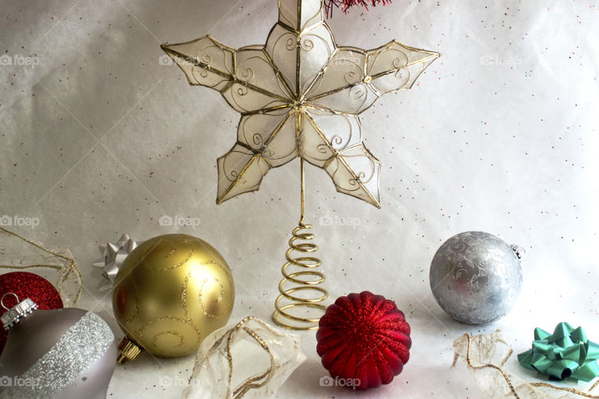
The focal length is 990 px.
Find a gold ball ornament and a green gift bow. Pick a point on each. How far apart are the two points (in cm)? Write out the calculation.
Gold ball ornament: pixel (171, 295), depth ≈ 62.5 cm
Green gift bow: pixel (563, 354), depth ≈ 62.8 cm
Difference across the image ≈ 25.1 cm
Depth difference = 62.8 - 62.5 = 0.3 cm
Straight-line distance = √(difference across the image² + depth difference²) = √(25.1² + 0.3²) = 25.1 cm
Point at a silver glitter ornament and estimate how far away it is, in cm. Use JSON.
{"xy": [476, 277], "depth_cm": 68.0}
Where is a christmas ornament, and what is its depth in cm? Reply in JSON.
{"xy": [299, 116], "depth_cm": 66.6}
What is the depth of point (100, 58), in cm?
77.7
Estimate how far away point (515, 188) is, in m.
0.777
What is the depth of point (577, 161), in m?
0.771
